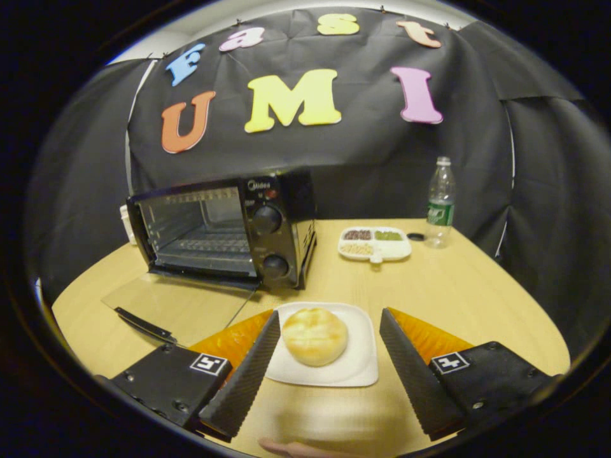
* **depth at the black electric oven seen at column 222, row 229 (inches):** 21.4
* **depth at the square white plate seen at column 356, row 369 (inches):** 6.6
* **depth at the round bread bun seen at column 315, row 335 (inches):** 7.1
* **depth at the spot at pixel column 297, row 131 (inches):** 26.3
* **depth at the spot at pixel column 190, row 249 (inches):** 16.7
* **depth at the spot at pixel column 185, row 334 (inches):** 9.2
